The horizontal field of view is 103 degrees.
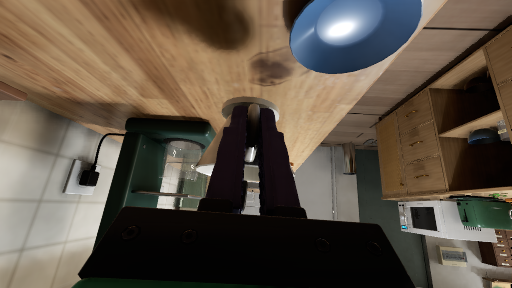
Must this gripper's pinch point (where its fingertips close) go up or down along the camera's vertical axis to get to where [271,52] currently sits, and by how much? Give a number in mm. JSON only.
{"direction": "up", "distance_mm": 82}

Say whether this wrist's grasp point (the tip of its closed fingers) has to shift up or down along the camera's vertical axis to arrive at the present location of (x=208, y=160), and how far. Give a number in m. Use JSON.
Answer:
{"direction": "down", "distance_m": 0.037}

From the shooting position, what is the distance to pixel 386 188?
204.9 centimetres

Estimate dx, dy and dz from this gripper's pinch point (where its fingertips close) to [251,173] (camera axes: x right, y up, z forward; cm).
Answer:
(-0.3, -5.9, 8.4)

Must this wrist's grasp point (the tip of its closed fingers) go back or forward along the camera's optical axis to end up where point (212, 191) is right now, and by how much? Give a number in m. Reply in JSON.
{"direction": "back", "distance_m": 0.084}

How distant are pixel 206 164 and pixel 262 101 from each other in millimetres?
80

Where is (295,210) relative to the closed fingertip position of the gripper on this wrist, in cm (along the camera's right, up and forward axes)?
(1.8, -4.8, -8.9)

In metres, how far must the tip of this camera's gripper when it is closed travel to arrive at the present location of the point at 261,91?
0.16

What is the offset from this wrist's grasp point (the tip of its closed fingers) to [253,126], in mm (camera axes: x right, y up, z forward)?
(1, -10, -21)

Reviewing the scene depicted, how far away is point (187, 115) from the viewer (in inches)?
16.58

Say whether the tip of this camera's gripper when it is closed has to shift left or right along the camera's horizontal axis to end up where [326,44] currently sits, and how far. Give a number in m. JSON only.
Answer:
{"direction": "right", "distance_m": 0.075}

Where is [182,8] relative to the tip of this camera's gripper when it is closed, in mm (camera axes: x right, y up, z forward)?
(-65, 102, 21)

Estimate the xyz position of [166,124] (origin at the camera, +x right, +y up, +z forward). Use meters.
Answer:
(-0.190, 0.041, 0.434)

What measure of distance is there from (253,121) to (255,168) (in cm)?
11.2

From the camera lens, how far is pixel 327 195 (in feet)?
10.71

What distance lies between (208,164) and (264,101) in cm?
8.1

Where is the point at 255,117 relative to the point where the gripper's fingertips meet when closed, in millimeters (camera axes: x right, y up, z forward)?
(2, -3, -17)

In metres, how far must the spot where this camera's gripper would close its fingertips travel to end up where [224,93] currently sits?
0.18

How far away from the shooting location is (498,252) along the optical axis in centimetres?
275.1

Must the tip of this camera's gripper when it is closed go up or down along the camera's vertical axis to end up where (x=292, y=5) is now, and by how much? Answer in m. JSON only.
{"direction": "up", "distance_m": 0.098}
